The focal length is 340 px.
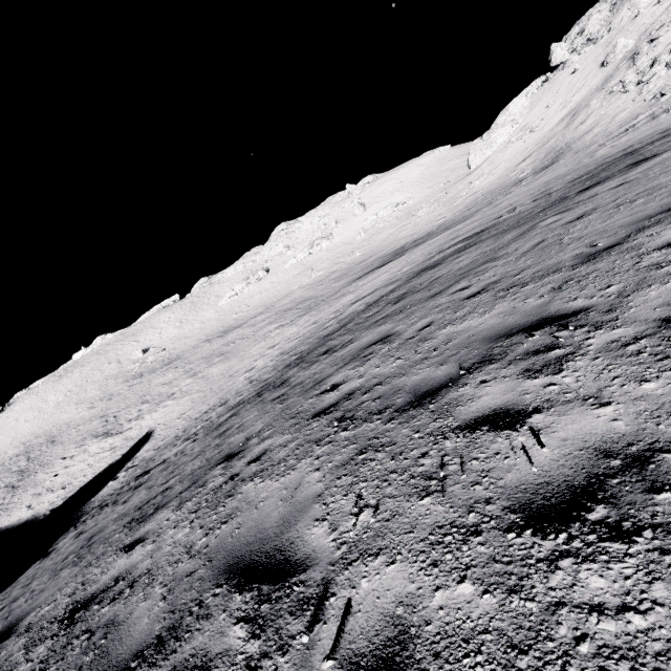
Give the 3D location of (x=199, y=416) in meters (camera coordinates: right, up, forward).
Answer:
(-9.33, -5.58, 23.05)

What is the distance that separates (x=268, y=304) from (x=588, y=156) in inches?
1821

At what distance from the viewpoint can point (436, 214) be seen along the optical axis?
164 ft

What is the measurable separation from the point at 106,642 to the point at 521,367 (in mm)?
4941

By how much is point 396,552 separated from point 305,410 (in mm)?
4334

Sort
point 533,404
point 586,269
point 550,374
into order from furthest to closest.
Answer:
point 586,269, point 550,374, point 533,404

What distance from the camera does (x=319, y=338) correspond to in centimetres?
1678

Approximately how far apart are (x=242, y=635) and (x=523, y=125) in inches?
2594

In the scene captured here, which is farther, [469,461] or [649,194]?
[649,194]

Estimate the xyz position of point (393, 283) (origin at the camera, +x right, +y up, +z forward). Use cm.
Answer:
(301, 268, 1733)

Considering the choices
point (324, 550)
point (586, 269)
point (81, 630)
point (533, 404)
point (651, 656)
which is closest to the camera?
point (651, 656)

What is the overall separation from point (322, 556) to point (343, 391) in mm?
3746

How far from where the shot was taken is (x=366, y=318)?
13.4 meters

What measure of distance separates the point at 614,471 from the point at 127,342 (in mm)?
80914

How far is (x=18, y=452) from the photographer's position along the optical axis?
45.5 m

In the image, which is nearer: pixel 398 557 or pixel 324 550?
pixel 398 557

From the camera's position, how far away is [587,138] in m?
32.8

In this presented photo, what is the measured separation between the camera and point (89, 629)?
3689 millimetres

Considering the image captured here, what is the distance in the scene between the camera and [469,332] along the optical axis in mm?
5410

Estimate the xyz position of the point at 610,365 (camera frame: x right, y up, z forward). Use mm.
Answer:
(2397, -260, 2922)

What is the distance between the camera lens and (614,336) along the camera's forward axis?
327 cm

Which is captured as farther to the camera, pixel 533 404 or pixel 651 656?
pixel 533 404

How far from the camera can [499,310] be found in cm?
552
